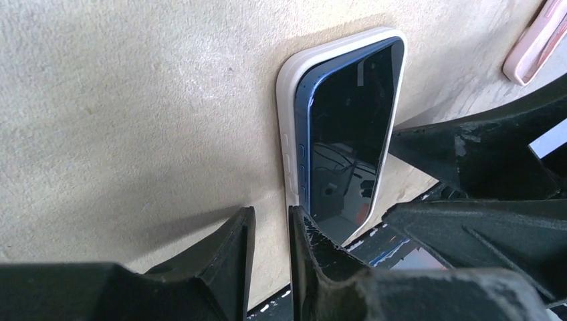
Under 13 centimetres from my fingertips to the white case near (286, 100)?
Yes.
